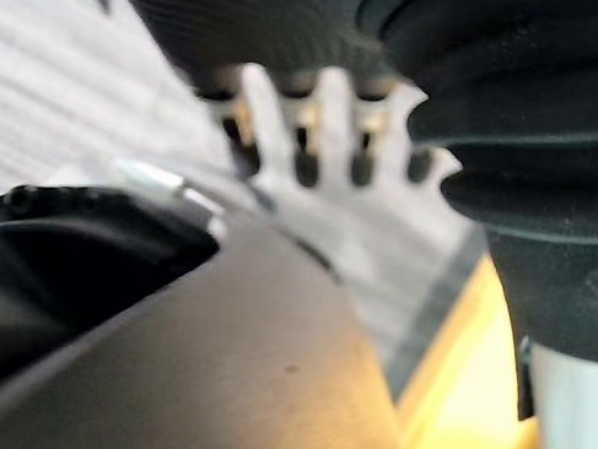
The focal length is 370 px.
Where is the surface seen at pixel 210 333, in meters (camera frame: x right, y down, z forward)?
(-0.016, 0.020, 0.066)

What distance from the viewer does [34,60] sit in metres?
0.503

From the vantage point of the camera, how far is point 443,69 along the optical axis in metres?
0.057

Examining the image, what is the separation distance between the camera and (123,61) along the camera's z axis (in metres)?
0.516

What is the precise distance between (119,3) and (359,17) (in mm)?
561

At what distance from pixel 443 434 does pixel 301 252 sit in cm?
41.6

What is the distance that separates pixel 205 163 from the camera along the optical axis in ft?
1.775

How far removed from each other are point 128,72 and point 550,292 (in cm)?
56.8

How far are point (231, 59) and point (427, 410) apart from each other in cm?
44.9

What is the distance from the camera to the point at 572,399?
6.2 centimetres

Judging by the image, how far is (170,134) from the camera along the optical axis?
0.531 meters

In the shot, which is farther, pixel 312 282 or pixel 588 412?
pixel 312 282

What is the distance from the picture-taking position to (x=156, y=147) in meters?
0.530

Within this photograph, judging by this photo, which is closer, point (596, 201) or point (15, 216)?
point (596, 201)

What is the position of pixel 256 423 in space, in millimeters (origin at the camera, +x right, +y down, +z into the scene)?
(-7, 32, 57)

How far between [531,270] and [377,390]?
0.042m

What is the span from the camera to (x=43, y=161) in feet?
1.681

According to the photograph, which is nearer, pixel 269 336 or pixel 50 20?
pixel 269 336

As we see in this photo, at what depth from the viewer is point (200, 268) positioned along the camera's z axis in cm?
8.3

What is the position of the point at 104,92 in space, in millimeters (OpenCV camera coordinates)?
(-251, -170, 516)

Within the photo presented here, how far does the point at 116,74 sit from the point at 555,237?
1.881ft

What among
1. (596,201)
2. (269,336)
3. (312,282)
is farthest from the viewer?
(312,282)

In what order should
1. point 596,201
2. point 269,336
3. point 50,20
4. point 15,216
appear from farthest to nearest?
point 50,20, point 15,216, point 269,336, point 596,201
